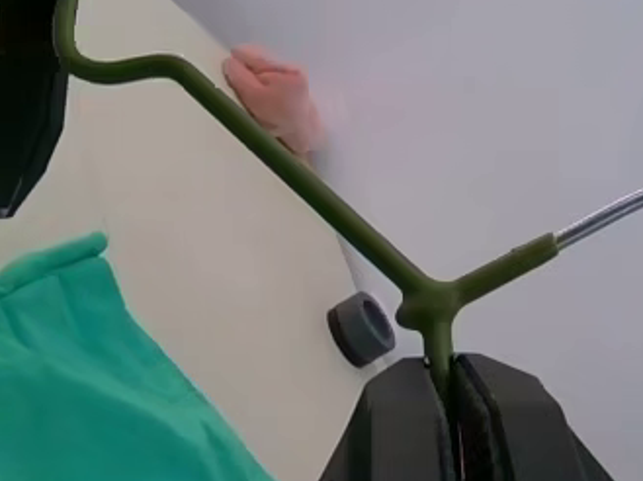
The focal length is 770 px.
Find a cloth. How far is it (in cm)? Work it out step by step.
Position in the image: (274, 90)
Endpoints: (234, 49), (323, 139)
Apparent size = sqrt((323 - 234)^2 + (139 - 49)^2) = 127 px
Real size ≈ 15.7 cm
Depth = focal length * real size / apparent size = 770 * 15.7 / 127 = 95.2 cm
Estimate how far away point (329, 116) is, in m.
0.915
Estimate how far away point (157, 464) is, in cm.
35.9
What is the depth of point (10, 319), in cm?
33.6
